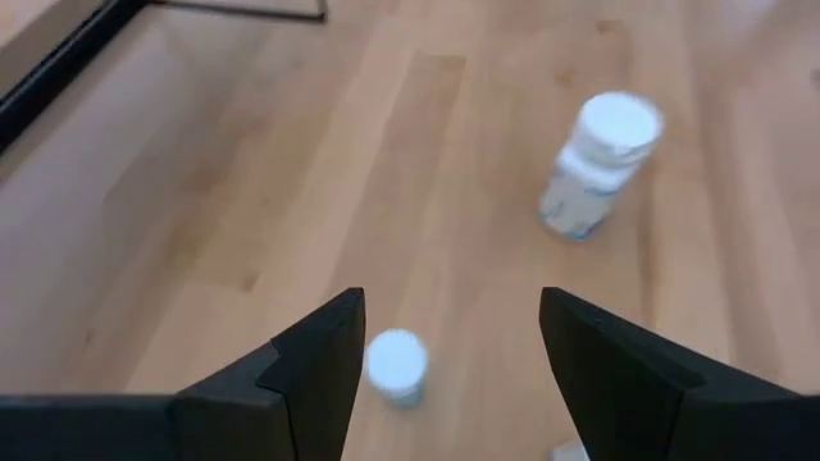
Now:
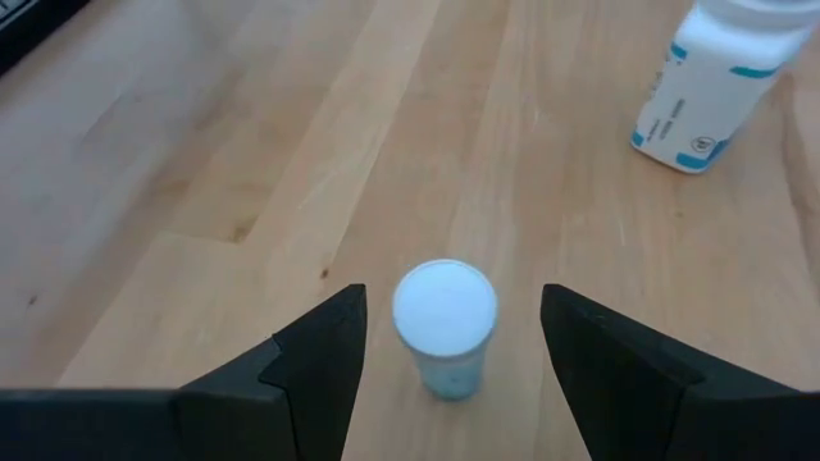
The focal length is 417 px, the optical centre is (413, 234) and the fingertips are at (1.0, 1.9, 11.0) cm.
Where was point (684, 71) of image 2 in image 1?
[562, 184]
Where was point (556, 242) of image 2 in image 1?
[482, 293]
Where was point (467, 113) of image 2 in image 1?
[422, 183]
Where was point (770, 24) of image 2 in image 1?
[610, 165]
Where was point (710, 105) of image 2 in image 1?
[580, 206]
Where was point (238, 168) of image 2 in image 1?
[242, 228]
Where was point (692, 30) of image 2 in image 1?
[567, 159]
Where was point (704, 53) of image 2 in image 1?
[573, 176]
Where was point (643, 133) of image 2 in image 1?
[545, 212]
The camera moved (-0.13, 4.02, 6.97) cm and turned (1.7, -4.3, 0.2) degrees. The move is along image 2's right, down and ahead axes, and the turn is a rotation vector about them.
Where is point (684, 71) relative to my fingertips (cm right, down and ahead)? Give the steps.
Match in image 1: (562, 184)
Lens distortion: small
Without the rotation = (562, 184) rotated by (-1.7, 4.3, -0.2) degrees = (598, 195)
Shift in y = 195 - 71 = 124 px
Pixels from centre = 195 - 234 = -39 px
Depth = (focal length * move down - pixels from centre * move ahead) / shift = (417 * 4.02 - (-39) * 6.97) / 124 = (1676.34 - (-271.83)) / 124 = 1948.17 / 124 = 15.7 cm
Right of the camera: about 10.4 cm
Down from the camera: about -6.3 cm
From the fingertips = (right, down, depth) - fingertips = (10.4, -6.3, 15.7) - (1.0, 1.9, 11.0) = (9.4, -8.2, 4.7) cm
Would closing now pinch that exact spot? no
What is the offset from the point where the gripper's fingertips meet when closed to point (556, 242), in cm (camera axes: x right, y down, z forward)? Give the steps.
Match in image 1: (482, 293)
Lens distortion: small
Without the rotation = (482, 293) rotated by (-1.7, 4.3, -0.2) degrees = (515, 306)
Shift in y = 306 - 242 = 64 px
Pixels from centre = 306 - 234 = 72 px
Depth = (focal length * move down - pixels from centre * move ahead) / shift = (417 * 4.02 - 72 * 6.97) / 64 = (1676.34 - 501.84) / 64 = 1174.5 / 64 = 18.4 cm
Right of the camera = (x - centre x) * depth / focal length = (556 - 413) * 18.4 / 417 = 6.3 cm
Down from the camera = (y - centre y) * depth / focal length = (242 - 234) * 18.4 / 417 = 0.4 cm
From the fingertips = (right, down, depth) - fingertips = (6.3, 0.4, 18.4) - (1.0, 1.9, 11.0) = (5.3, -1.5, 7.4) cm
Would closing now pinch that exact spot? no
